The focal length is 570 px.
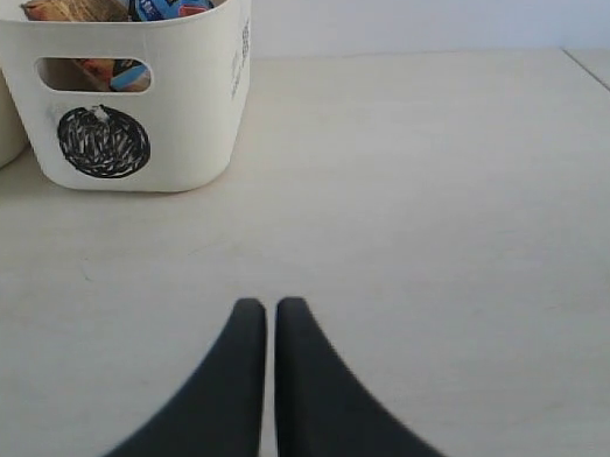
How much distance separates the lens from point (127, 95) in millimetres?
383

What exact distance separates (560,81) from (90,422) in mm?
553

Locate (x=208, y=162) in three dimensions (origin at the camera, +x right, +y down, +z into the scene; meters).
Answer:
(-0.075, -0.051, 0.442)

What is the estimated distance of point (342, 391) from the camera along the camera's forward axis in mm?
83

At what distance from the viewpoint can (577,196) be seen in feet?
1.489

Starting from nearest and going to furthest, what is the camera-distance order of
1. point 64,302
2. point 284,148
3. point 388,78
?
point 64,302 → point 284,148 → point 388,78

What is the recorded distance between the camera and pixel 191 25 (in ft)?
1.170

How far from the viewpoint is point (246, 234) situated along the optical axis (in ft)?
1.358

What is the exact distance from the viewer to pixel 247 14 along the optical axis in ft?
1.576

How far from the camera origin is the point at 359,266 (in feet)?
1.282

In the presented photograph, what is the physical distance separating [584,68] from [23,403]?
0.625 meters

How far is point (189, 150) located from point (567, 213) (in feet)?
0.931

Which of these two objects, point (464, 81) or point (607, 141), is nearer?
point (607, 141)

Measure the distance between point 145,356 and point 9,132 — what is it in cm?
25.2

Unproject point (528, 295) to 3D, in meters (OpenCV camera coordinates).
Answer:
(0.139, 0.041, 0.372)

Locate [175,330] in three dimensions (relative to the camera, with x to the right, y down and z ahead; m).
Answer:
(-0.077, 0.061, 0.347)

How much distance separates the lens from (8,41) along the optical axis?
0.360m

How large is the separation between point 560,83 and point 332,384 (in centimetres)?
61.3

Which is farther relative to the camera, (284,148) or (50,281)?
(284,148)

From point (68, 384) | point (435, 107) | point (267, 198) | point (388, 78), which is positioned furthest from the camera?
point (388, 78)

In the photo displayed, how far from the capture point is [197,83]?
388mm

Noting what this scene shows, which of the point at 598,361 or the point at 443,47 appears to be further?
the point at 443,47

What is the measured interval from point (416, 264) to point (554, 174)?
0.545 ft
